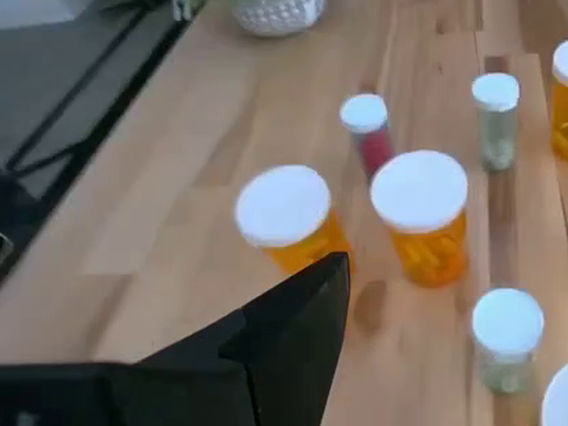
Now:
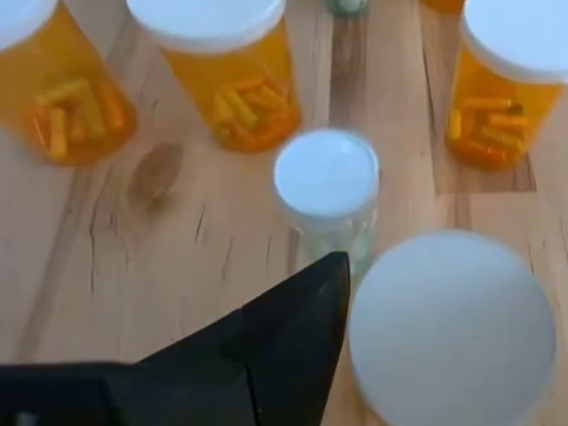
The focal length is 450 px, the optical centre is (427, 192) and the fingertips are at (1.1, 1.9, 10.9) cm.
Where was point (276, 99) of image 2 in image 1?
[452, 246]
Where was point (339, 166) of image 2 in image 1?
[517, 315]
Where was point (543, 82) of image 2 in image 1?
out of view
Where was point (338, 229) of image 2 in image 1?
[516, 362]
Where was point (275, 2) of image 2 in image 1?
[463, 198]
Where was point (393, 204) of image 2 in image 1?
[550, 337]
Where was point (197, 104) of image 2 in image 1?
[397, 251]
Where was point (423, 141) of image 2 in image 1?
[567, 275]
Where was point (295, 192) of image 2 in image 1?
[487, 334]
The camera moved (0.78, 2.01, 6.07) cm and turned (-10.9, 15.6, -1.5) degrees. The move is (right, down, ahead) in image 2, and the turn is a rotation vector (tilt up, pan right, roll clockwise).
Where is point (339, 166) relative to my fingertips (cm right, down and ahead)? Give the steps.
Same point in image 1: (517, 315)
Lens distortion: small
Without the rotation = (517, 315) rotated by (10.9, -15.6, 1.5) degrees = (390, 225)
Disparity in y = 225 - 166 = 59 px
Pixels from centre = 225 - 192 = 33 px
Depth = (focal length · move down - pixels from centre · move ahead) / disparity = (450 · 2.01 - 33 · 6.07) / 59 = (904.5 - 200.31) / 59 = 704.19 / 59 = 11.9 cm
Right of the camera = (x - centre x) · depth / focal length = (339 - 427) · 11.9 / 450 = -2.3 cm
Down from the camera = (y - centre y) · depth / focal length = (166 - 192) · 11.9 / 450 = -0.7 cm
Offset = (right, down, depth) - fingertips = (-2.3, -0.7, 11.9) - (1.1, 1.9, 10.9) = (-3.4, -2.6, 1.0) cm
Would closing now pinch that exact spot? no
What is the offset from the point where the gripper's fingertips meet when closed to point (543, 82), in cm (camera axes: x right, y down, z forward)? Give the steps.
Same point in image 1: out of view, so can't triangulate
Depth by eye ≈ 13.7 cm
Right of the camera = (x - centre x) · depth / focal length = (543 - 427) · 13.7 / 450 = 3.5 cm
Down from the camera = (y - centre y) · depth / focal length = (82 - 192) · 13.7 / 450 = -3.3 cm
Offset = (right, down, depth) - fingertips = (3.5, -3.3, 13.7) - (1.1, 1.9, 10.9) = (2.4, -5.2, 2.8) cm
Would closing now pinch that exact spot? no
